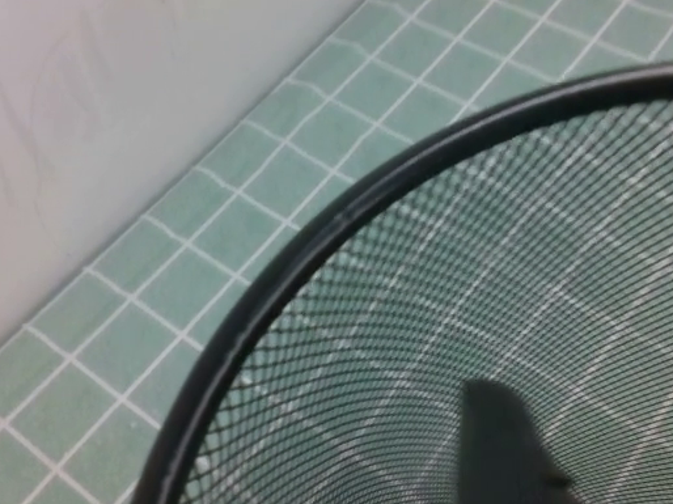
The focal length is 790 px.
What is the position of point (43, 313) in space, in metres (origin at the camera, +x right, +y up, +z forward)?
(-0.170, -0.036, 0.459)

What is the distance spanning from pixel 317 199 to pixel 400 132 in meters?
0.071

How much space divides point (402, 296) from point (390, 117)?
0.127 meters

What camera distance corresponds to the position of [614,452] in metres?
0.391

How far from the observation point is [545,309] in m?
0.437

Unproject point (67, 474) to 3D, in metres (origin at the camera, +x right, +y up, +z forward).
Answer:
(-0.140, -0.116, 0.411)

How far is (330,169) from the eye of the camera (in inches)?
19.46

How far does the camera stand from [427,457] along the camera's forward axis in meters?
0.399

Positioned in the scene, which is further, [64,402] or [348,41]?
[348,41]

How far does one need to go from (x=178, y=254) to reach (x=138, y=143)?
0.073 meters

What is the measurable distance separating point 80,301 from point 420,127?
0.767 feet

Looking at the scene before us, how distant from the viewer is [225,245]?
473mm

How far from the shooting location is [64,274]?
0.473 meters

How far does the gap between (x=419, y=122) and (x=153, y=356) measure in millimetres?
220

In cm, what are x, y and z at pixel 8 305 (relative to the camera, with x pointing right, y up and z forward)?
(-18.7, -3.1, 45.2)

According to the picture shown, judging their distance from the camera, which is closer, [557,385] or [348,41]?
[557,385]

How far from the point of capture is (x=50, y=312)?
1.507ft

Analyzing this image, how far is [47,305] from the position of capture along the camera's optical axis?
1.513 feet

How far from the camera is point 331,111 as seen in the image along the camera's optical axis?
1.701 ft

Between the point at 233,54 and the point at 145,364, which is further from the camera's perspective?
the point at 233,54

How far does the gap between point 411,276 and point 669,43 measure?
0.775 feet
